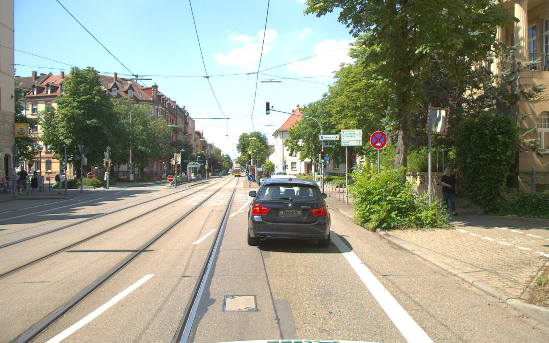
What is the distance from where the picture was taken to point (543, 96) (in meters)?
20.7

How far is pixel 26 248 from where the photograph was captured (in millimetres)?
9512

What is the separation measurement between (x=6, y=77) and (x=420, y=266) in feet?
120

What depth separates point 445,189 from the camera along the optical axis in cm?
1627

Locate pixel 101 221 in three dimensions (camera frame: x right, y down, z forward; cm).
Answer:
(-570, 163, 1483)

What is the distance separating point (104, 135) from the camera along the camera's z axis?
5404 centimetres

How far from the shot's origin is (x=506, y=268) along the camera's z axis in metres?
7.52

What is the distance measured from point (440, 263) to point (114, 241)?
6.95 meters

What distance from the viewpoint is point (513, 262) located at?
8005 mm

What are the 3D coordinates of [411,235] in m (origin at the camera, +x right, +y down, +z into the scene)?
(3.41, 1.65, 11.90)

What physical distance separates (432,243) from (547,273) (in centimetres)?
376

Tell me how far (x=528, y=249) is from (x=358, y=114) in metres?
32.3

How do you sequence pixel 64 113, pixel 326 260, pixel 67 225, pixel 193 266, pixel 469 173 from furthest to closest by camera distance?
pixel 64 113
pixel 469 173
pixel 67 225
pixel 326 260
pixel 193 266

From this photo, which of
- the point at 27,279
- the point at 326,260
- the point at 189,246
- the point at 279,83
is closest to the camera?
the point at 27,279

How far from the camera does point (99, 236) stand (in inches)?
442

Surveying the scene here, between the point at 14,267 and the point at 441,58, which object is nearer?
the point at 14,267

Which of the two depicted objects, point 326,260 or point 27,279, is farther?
point 326,260

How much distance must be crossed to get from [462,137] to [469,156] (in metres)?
0.77

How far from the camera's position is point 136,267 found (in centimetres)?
745

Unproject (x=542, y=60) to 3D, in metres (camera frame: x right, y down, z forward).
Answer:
(12.69, -4.96, 22.24)

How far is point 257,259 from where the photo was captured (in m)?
8.32

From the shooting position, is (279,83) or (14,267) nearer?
(14,267)

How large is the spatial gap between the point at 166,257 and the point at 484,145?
37.6 feet
